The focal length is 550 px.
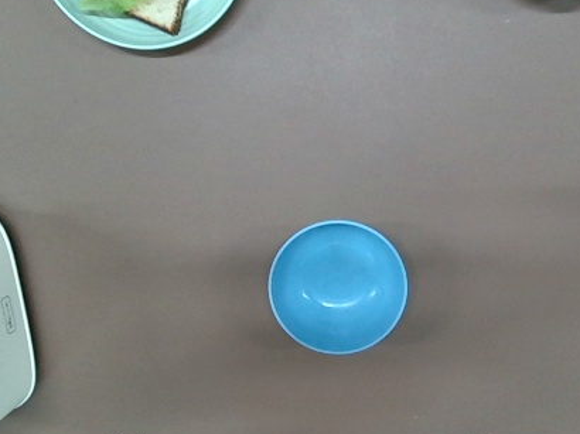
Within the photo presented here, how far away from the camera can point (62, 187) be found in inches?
23.12

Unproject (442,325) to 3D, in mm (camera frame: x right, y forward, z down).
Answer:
(165, 577, 118)

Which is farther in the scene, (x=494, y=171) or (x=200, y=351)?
(x=200, y=351)

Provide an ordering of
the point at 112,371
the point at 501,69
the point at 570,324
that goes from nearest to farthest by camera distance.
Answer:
1. the point at 501,69
2. the point at 570,324
3. the point at 112,371

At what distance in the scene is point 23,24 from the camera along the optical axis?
563 mm

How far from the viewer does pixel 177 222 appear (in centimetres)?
58.3

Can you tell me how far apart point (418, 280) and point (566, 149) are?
0.202 meters

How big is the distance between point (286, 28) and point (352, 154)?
0.449ft

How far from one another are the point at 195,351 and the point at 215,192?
0.177 metres

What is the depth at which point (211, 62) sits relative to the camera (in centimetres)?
55.3

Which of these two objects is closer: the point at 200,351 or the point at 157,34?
the point at 157,34

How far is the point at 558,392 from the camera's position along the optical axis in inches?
22.73

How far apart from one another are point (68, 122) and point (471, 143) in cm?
40.5

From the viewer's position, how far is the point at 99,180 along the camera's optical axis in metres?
0.582

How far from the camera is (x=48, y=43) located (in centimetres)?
56.4

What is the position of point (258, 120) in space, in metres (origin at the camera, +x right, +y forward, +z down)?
(-0.030, 0.558, -0.095)

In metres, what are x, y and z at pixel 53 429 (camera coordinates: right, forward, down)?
(-0.269, 0.638, 0.242)

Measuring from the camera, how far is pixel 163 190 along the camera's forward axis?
57.8 cm

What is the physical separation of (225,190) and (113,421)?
11.74 inches

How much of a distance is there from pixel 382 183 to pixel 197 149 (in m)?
0.190

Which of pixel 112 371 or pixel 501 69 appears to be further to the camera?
pixel 112 371

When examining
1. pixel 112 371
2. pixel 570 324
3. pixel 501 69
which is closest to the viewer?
pixel 501 69

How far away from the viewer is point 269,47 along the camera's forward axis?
545 mm
